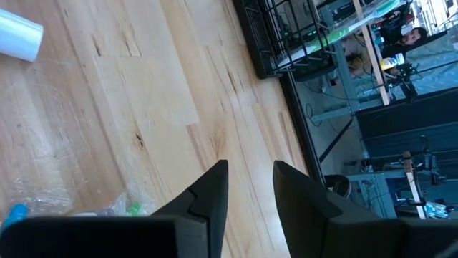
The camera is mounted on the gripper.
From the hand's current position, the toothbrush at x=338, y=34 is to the right.
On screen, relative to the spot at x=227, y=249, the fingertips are higher.
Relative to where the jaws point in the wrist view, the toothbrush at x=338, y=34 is 2.6 inches up.
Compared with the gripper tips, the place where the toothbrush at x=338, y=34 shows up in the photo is higher.
